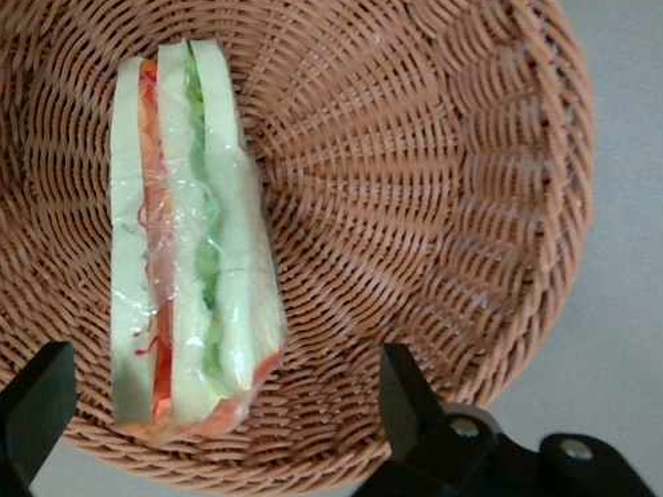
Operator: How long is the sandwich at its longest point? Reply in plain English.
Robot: Roughly 150 mm.
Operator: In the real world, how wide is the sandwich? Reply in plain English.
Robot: 55 mm wide.
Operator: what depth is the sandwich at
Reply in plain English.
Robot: Maybe 170 mm.
